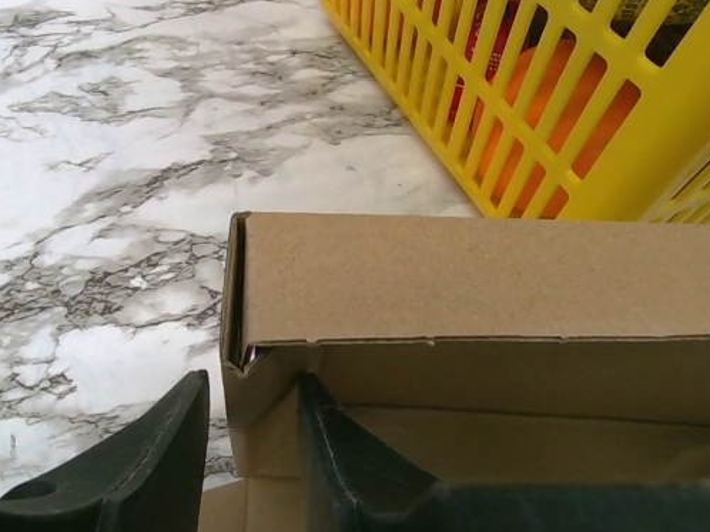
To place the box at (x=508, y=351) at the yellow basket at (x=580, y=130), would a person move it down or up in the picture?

up

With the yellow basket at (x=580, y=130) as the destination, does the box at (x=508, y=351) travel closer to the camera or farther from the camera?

farther

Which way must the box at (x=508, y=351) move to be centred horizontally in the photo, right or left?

left

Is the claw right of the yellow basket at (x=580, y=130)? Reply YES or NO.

NO.

